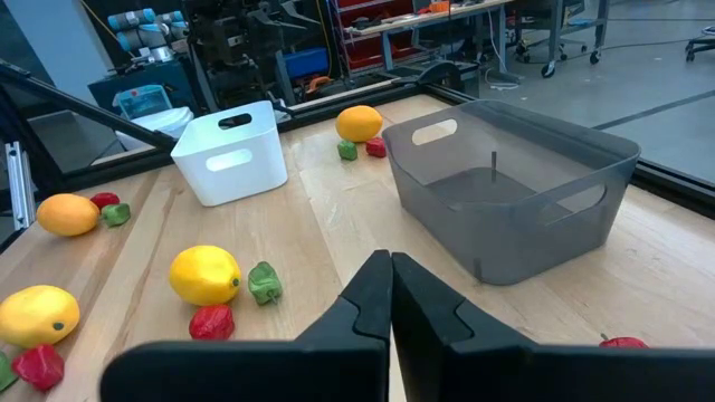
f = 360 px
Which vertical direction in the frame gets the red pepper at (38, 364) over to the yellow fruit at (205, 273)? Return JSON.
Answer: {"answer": "up"}
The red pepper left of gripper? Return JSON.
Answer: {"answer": true}
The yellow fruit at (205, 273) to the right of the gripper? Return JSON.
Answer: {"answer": false}
